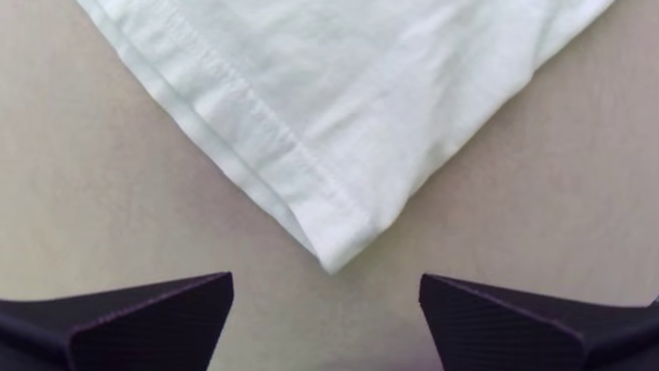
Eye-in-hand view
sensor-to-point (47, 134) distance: 4.9 inches
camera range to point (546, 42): 4.9 inches
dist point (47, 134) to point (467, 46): 7.4 inches
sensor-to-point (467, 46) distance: 4.9 inches
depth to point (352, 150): 5.3 inches
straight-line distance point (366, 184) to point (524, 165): 2.9 inches
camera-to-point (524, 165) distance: 5.5 inches
